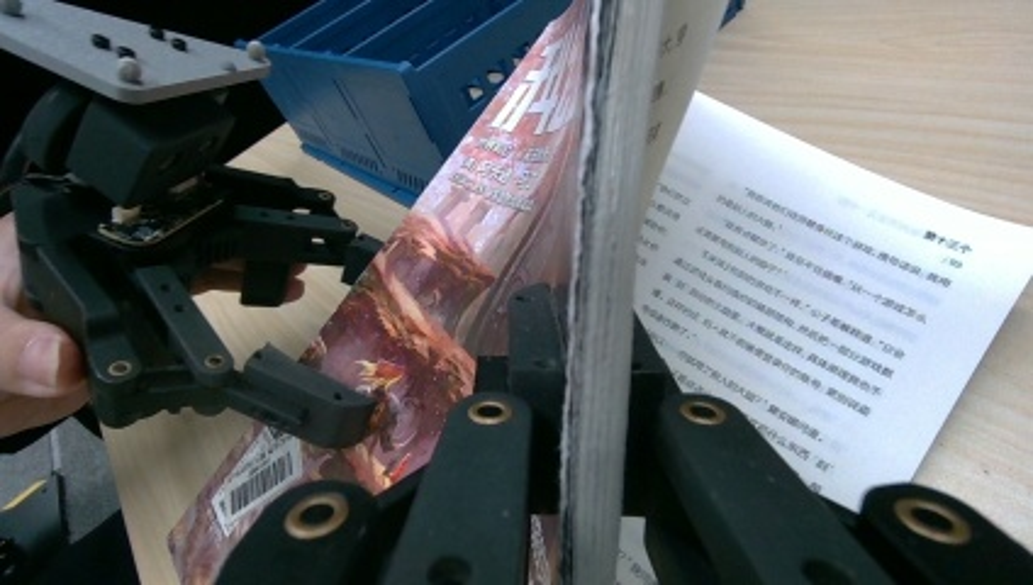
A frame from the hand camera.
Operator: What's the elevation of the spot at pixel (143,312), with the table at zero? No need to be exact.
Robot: About 9 cm.
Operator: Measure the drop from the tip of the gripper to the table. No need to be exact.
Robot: About 8 cm.
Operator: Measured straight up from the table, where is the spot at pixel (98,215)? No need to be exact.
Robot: About 11 cm.
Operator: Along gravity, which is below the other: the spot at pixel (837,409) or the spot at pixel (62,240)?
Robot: The spot at pixel (837,409).
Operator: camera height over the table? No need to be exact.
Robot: About 17 cm.
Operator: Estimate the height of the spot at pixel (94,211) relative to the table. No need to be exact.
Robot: About 11 cm.
